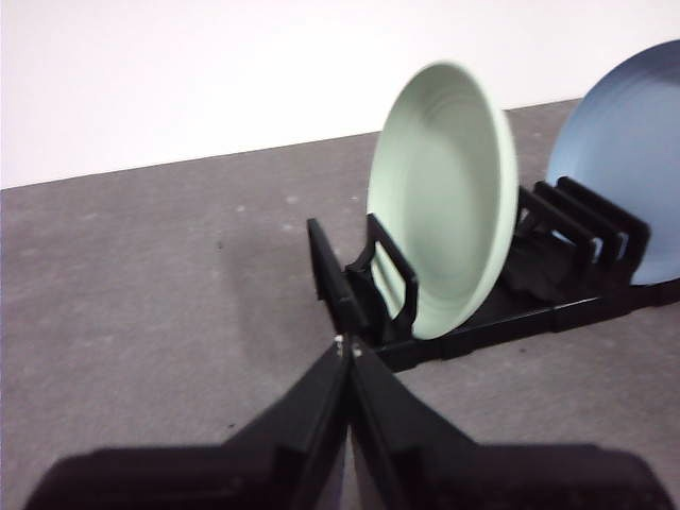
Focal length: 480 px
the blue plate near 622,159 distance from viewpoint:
17.5 in
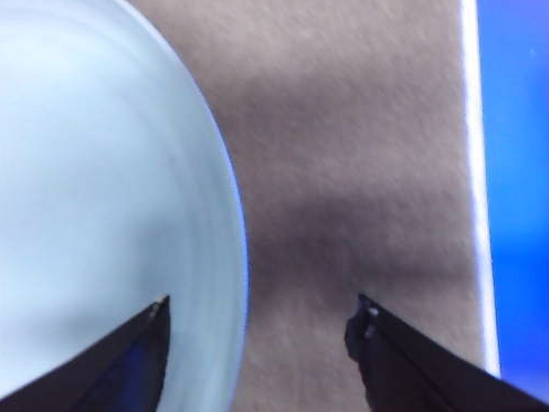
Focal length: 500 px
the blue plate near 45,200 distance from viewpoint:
7.6 in
